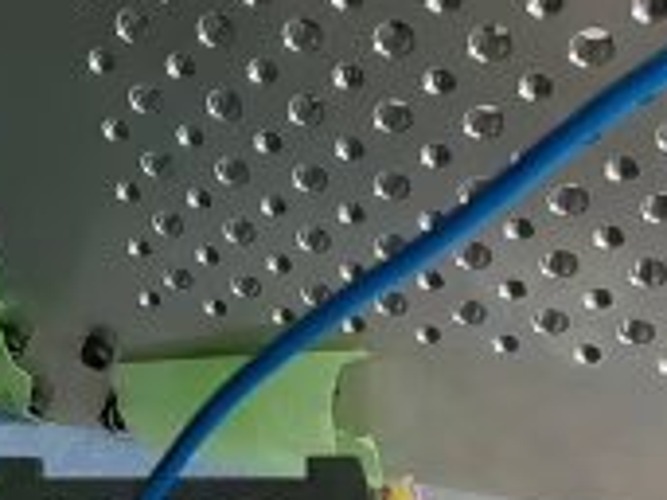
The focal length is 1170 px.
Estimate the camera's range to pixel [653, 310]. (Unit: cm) 30.2
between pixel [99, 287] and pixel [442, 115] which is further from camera pixel [99, 287]
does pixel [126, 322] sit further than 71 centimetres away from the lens No.
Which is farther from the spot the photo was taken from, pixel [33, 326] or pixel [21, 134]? pixel [33, 326]
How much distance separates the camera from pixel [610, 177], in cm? 27.9
